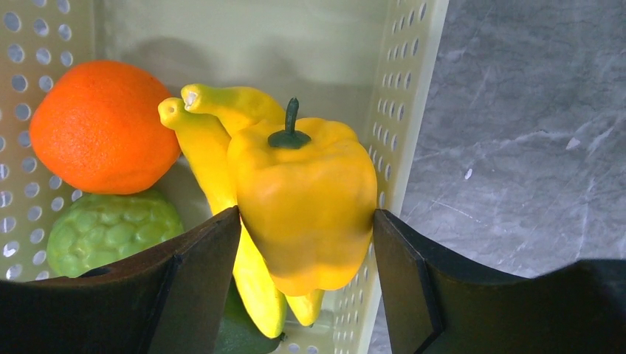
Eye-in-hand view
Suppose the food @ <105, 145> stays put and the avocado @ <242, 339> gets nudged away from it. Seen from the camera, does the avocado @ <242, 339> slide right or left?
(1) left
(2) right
(2) right
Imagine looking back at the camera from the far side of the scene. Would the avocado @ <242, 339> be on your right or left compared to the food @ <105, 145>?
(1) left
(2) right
(1) left
